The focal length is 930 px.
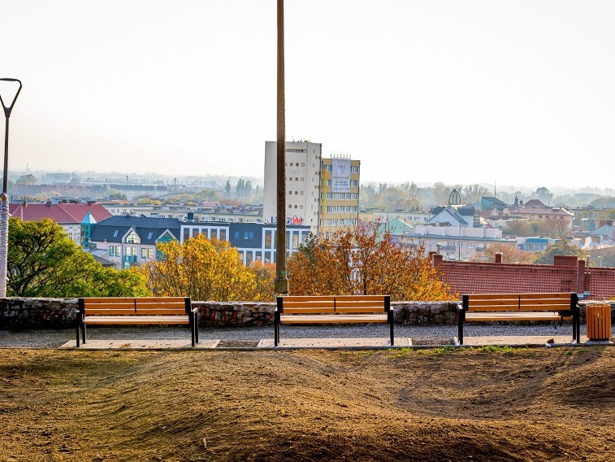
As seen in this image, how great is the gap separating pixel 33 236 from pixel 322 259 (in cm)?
1499

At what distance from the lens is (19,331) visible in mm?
16607

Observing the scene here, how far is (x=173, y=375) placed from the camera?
449 inches

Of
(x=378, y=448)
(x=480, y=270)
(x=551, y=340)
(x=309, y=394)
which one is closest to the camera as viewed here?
(x=378, y=448)

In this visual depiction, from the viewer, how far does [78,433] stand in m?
9.85

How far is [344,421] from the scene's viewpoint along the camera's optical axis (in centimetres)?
900

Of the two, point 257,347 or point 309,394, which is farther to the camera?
point 257,347

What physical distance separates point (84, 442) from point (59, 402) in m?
1.90

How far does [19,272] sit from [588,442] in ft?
78.3

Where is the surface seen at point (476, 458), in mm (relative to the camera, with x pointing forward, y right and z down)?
(8073, 1477, 1985)

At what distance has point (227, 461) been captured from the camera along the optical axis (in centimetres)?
828

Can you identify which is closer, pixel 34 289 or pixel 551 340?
pixel 551 340

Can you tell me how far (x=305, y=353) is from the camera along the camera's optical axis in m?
13.8

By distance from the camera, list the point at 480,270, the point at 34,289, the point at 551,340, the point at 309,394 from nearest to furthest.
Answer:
the point at 309,394 < the point at 551,340 < the point at 34,289 < the point at 480,270

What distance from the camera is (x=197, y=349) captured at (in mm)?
14472

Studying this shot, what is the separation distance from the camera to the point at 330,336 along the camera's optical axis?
51.4 feet

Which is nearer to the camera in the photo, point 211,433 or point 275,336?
point 211,433

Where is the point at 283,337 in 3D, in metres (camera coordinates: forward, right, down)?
(15.57, -0.41, 1.78)

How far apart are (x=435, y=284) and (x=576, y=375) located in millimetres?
28955

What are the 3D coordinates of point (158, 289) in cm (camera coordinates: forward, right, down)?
(5351, -862, 335)

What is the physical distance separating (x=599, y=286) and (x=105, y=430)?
1900 inches

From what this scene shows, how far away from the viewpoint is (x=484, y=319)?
14.8m

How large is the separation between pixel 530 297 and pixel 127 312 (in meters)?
6.56
